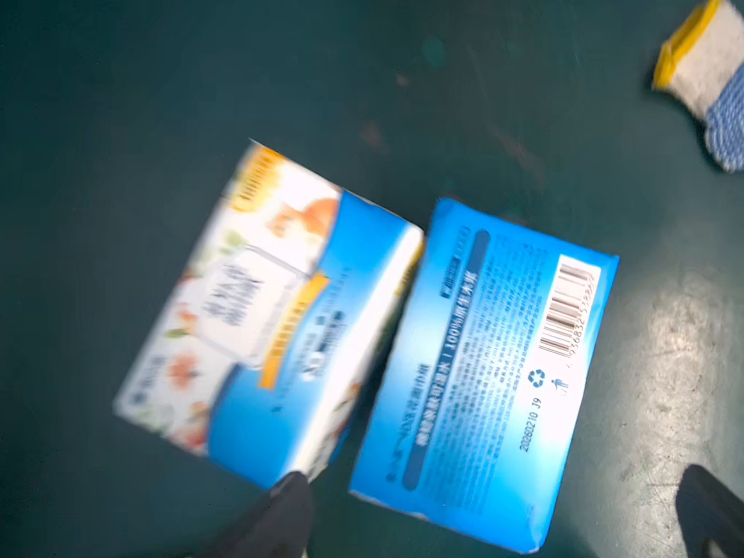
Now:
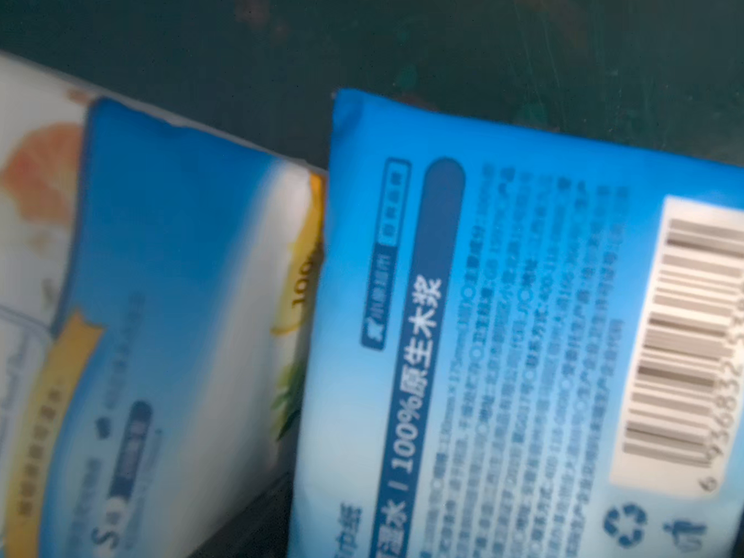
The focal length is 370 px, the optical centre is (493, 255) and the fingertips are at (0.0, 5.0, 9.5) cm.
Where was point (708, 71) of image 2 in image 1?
[604, 204]
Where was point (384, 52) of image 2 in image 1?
[439, 168]
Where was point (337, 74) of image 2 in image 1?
[412, 175]
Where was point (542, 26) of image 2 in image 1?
[523, 170]
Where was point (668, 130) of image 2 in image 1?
[583, 230]
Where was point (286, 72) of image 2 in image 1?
[384, 170]
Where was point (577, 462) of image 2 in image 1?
[520, 350]
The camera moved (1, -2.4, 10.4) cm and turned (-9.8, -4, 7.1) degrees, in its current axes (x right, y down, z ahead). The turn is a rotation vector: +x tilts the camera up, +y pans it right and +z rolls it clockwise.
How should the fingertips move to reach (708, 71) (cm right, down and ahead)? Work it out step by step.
Match in image 1: (604, 204)
Lens distortion: small
Without the rotation = (604, 204) rotated by (9.8, 4, -7.1) degrees = (627, 119)
Shift in x = 627 - 708 = -81 px
Pixels from centre = 627 - 493 = 134 px
Depth = (focal length · move right - pixels from centre · move ahead) / shift = (370 · 1 - 134 · 10.4) / (-81) = (370 - 1393.6) / (-81) = -1023.6 / (-81) = 12.6 cm
Right of the camera ≈ 7.3 cm
Down from the camera ≈ -5.9 cm
From the fingertips = (right, down, depth) - fingertips = (7.3, -5.9, 12.6) - (0.0, 5.0, 9.5) = (7.3, -10.9, 3.1) cm
If I closed now, would that point be between the fingertips? no
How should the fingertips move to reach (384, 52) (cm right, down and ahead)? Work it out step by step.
Match in image 1: (439, 168)
Lens distortion: small
Without the rotation = (439, 168) rotated by (9.8, 4, -7.1) degrees = (448, 105)
Shift in x = 448 - 384 = 64 px
Pixels from centre = 448 - 493 = -45 px
Depth = (focal length · move right - pixels from centre · move ahead) / shift = (370 · 1 - (-45) · 10.4) / 64 = (370 - (-468)) / 64 = 838 / 64 = 13.1 cm
Right of the camera ≈ -3.9 cm
Down from the camera ≈ -6.8 cm
From the fingertips = (right, down, depth) - fingertips = (-3.9, -6.8, 13.1) - (0.0, 5.0, 9.5) = (-3.9, -11.8, 3.6) cm
If I closed now, would that point be between the fingertips? no
